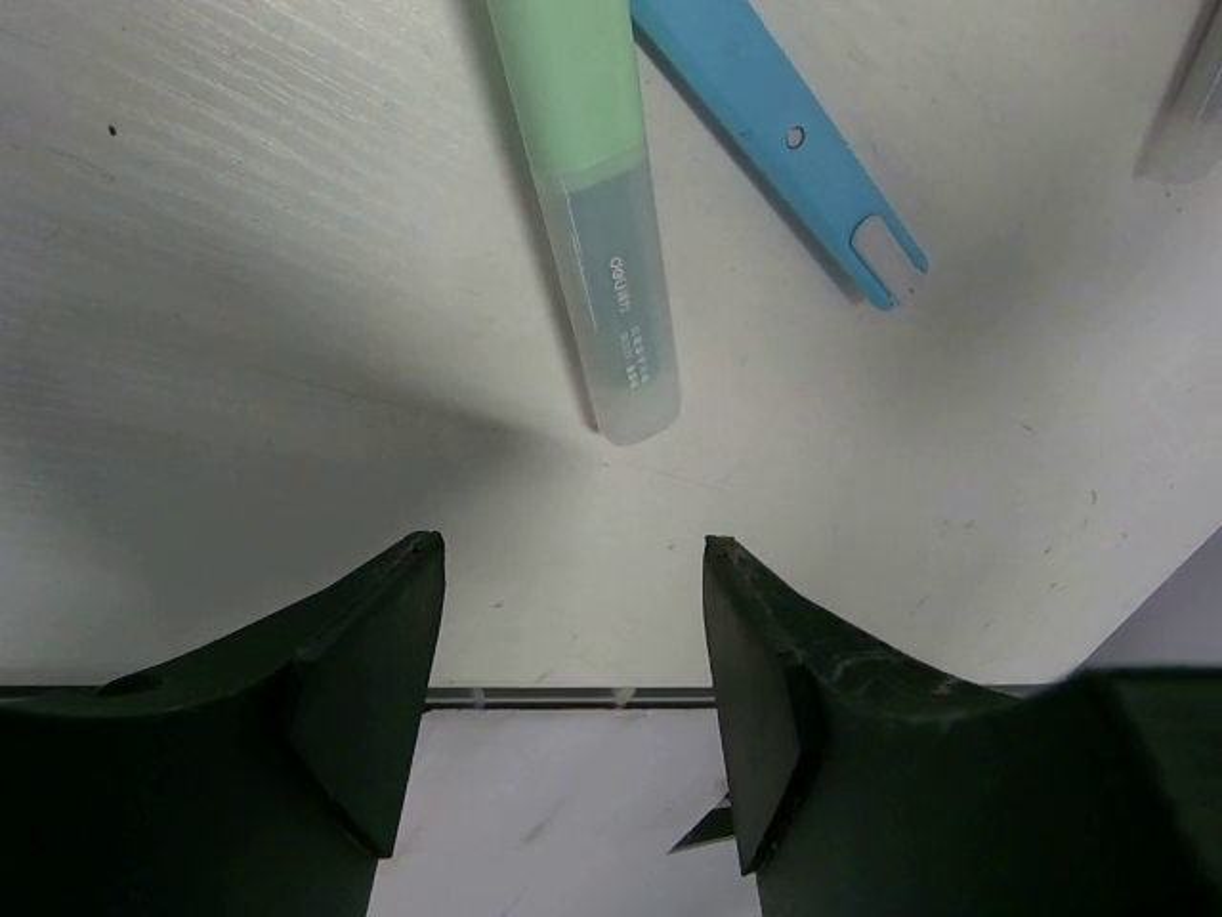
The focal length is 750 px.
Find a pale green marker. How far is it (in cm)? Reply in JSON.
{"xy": [583, 172], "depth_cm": 14.0}
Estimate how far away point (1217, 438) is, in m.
0.421
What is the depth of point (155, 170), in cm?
12.2
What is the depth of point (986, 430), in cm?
29.7
